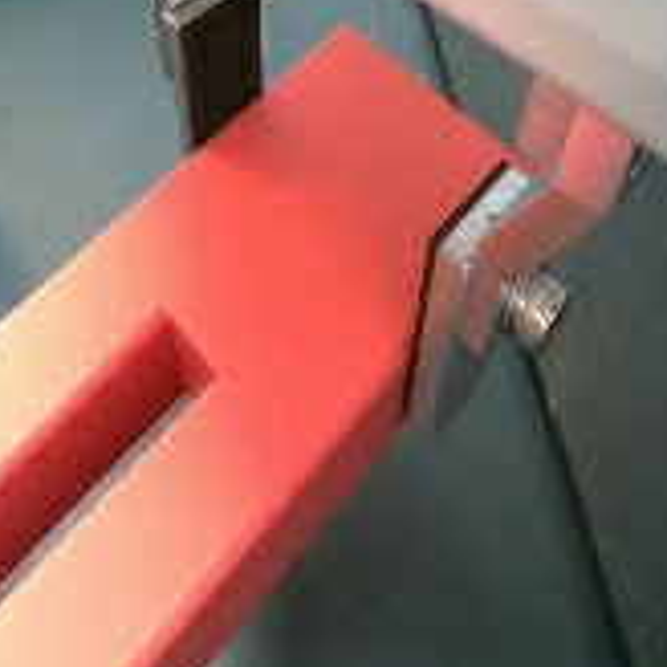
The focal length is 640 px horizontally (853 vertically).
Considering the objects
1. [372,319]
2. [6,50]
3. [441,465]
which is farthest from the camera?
[6,50]

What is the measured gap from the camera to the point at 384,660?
0.18 metres

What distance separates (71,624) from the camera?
0.11 meters

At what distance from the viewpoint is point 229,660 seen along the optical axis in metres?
0.18

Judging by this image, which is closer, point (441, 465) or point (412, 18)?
point (441, 465)

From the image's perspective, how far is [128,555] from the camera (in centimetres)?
11.2

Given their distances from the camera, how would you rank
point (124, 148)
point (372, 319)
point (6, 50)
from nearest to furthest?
point (372, 319) < point (124, 148) < point (6, 50)

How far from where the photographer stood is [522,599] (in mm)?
192

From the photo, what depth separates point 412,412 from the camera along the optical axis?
0.467 ft

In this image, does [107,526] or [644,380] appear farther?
[644,380]

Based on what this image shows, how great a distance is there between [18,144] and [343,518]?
189 mm

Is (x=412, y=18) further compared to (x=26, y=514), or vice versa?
(x=412, y=18)

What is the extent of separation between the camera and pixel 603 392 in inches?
8.00

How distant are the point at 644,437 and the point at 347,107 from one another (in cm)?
11.3

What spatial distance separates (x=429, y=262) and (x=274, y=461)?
0.04 metres

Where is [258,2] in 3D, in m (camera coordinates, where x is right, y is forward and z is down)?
(-0.018, 0.156, -0.060)

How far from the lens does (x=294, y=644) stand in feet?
0.60

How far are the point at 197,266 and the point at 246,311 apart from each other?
0.048 feet

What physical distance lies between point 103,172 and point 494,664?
20.7 cm

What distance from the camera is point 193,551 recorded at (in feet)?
0.37

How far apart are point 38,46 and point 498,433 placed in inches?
9.82

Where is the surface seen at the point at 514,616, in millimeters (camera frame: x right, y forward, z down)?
(54, 190, 64)

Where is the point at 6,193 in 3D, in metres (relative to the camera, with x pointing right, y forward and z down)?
(-0.136, 0.258, -0.044)
